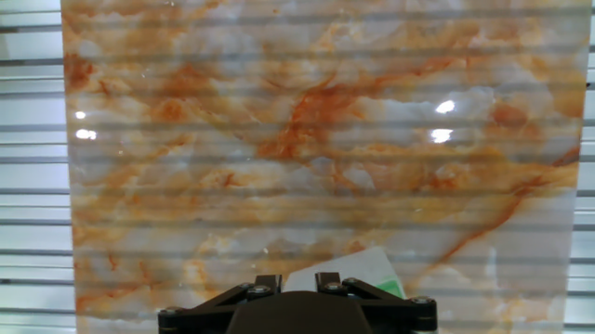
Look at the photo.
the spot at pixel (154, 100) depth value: 510 mm
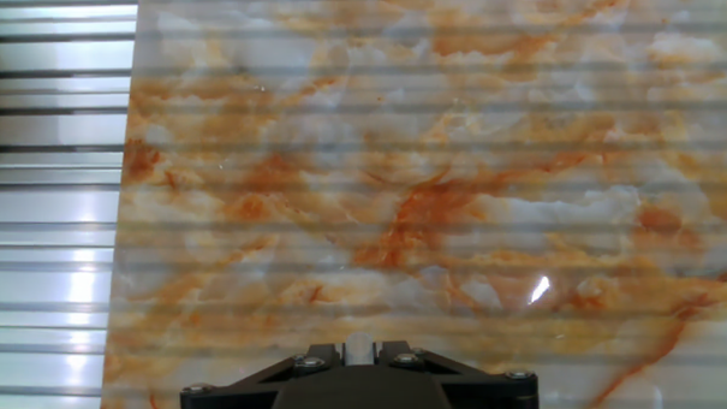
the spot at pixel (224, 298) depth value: 530 mm
